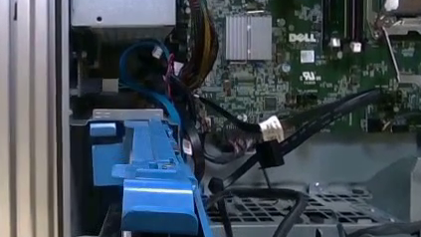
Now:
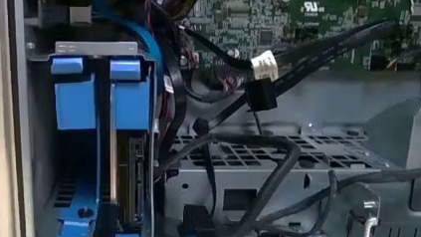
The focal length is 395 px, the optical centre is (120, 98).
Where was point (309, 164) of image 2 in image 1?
[318, 220]
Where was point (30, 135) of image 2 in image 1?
[70, 191]
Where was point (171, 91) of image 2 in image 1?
[189, 152]
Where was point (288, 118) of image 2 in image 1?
[296, 178]
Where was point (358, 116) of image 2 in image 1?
[361, 174]
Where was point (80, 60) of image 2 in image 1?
[113, 124]
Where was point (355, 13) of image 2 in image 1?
[349, 81]
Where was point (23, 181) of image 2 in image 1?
[63, 233]
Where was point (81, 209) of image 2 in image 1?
out of view
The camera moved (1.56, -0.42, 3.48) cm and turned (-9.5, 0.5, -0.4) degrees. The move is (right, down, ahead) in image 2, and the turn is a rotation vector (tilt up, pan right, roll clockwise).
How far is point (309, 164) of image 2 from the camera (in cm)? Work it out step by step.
In image 1: (318, 220)
Lens distortion: small
Corrected for the turn = (318, 220) rotated by (9.5, -0.5, 0.4) degrees = (306, 152)
Shift in y = 152 − 164 = -12 px
Pixels from centre = 152 − 98 = 54 px
Depth = (focal length × move down − pixels from centre × move ahead) ÷ shift = (395 × (-0.42) − 54 × 3.48) ÷ (-12) = (-165.9 − 187.92) ÷ (-12) = -353.82 ÷ (-12) = 29.5 cm
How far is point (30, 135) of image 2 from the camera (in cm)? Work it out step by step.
In image 1: (70, 191)
Lens distortion: small
Corrected for the turn = (70, 191) rotated by (9.5, -0.5, 0.4) degrees = (67, 124)
Shift in x = 67 − 30 = 37 px
Pixels from centre = 67 − 120 = -53 px
Depth = (focal length × move right − pixels from centre × move ahead) ÷ shift = (395 × 1.56 − (-53) × 3.48) ÷ 37 = (616.2 − (-184.44)) ÷ 37 = 800.64 ÷ 37 = 21.6 cm
